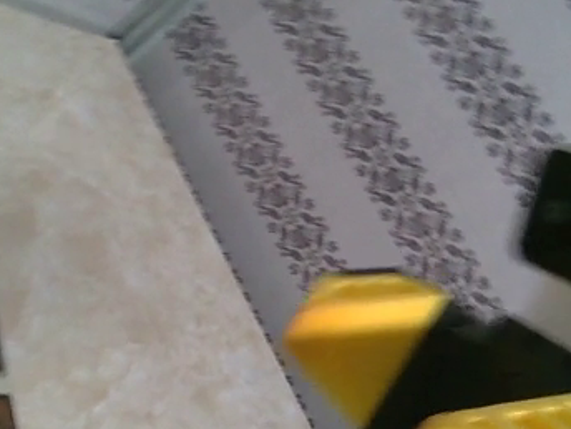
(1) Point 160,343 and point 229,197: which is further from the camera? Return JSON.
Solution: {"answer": "point 229,197"}
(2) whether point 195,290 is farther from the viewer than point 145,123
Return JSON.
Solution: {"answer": false}
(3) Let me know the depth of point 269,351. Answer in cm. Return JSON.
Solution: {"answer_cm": 74.8}
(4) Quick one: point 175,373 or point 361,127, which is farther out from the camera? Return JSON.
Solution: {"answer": "point 361,127"}
